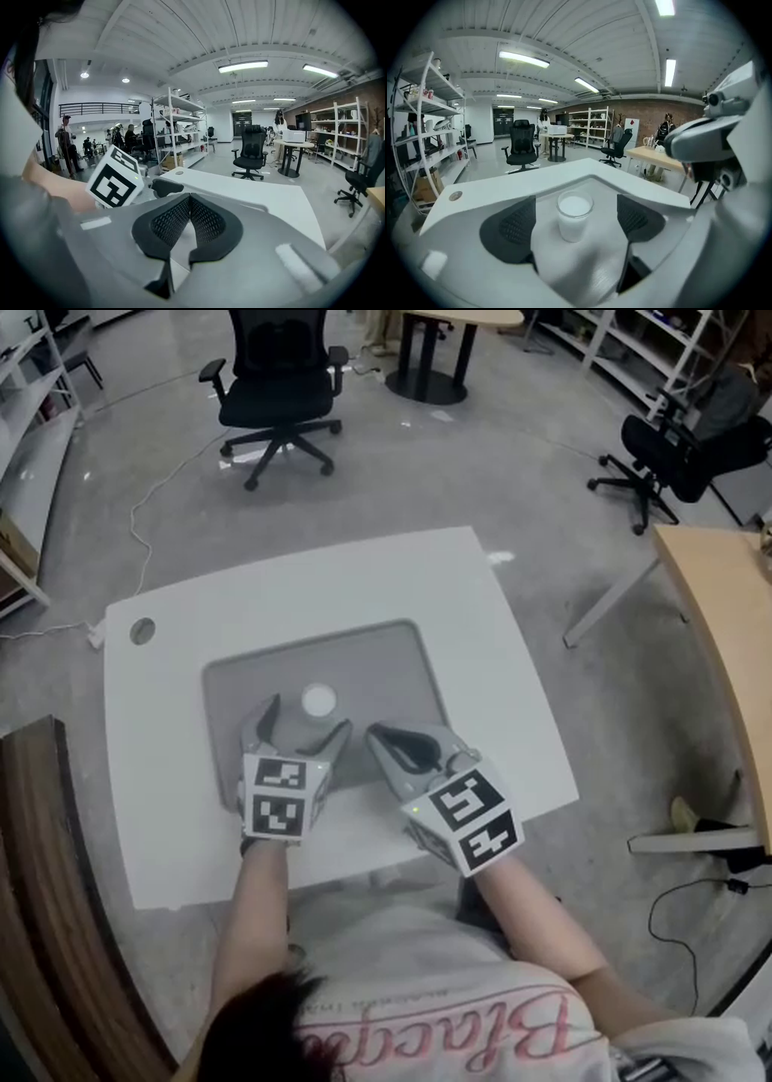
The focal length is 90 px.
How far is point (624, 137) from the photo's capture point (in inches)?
75.30

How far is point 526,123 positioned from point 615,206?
5.565 feet

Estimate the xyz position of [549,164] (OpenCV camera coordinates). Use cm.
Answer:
(-65.9, 24.6, 195.2)

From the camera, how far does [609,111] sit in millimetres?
3401

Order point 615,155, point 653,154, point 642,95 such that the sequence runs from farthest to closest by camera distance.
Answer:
point 642,95
point 615,155
point 653,154

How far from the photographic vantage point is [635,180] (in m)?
0.294

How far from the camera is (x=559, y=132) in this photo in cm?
200.4

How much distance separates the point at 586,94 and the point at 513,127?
10.780 feet

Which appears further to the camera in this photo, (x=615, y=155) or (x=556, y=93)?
(x=556, y=93)

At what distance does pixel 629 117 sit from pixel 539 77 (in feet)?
11.243

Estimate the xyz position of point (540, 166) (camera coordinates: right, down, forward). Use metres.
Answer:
(-0.815, 0.271, 1.816)

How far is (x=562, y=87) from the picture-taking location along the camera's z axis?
3186 millimetres

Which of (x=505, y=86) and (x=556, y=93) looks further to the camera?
(x=556, y=93)

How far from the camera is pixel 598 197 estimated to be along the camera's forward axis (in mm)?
206

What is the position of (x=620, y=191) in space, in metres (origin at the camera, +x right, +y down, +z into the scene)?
(0.110, 0.102, 0.220)

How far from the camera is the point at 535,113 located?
16.349 feet

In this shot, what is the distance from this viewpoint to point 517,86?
2768 millimetres

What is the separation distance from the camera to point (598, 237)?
114 millimetres

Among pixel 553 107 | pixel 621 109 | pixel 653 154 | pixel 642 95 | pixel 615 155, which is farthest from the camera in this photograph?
pixel 553 107

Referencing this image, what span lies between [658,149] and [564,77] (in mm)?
3161

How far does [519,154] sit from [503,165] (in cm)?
90.2

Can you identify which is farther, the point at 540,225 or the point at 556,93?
the point at 556,93

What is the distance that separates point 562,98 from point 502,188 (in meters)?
5.328
